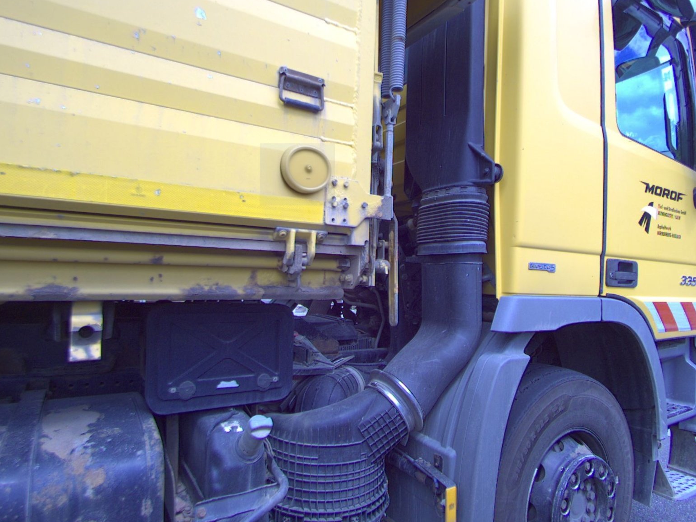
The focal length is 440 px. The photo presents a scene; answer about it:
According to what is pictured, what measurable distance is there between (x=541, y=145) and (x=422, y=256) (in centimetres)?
60

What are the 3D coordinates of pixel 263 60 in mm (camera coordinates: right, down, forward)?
(-213, -486, 1122)

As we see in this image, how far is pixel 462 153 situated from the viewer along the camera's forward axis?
162cm

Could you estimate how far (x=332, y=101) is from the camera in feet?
4.05

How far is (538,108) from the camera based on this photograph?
5.14 feet

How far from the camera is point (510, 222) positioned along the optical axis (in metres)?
1.49

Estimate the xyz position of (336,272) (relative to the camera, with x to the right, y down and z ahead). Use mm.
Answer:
(-72, 74, 2778)

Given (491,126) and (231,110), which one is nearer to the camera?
(231,110)

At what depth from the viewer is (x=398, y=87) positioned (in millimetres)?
1150

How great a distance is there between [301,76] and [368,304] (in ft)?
5.42

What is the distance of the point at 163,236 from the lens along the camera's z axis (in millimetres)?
1090

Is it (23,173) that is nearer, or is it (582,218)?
(23,173)

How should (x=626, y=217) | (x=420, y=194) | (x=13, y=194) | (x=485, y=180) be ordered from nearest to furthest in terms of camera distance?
(x=13, y=194)
(x=485, y=180)
(x=420, y=194)
(x=626, y=217)

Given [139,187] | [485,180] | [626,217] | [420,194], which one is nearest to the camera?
[139,187]

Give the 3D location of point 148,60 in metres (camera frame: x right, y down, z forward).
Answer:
(-0.46, -0.44, 1.02)

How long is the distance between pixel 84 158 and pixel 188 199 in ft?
0.92

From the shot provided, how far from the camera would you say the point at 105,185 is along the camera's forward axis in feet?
3.95

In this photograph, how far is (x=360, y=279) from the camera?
2697 millimetres

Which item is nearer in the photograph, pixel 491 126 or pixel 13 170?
pixel 13 170

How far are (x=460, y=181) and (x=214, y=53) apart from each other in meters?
0.94

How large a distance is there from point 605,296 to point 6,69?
7.12 feet

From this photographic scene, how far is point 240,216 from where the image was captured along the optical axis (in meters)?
1.41

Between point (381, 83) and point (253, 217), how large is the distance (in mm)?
562
